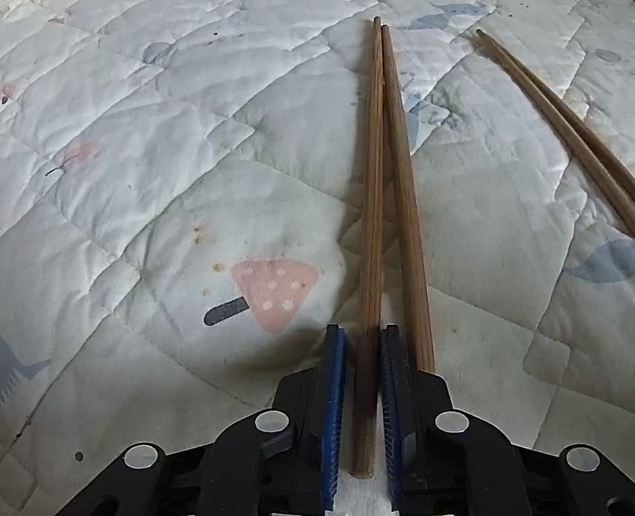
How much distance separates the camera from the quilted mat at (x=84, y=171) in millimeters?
163mm.
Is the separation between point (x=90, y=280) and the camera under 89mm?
No.
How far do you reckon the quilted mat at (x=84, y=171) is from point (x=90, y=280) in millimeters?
56mm.
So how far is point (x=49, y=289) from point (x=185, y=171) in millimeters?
71mm.
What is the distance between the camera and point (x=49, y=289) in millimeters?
134mm.
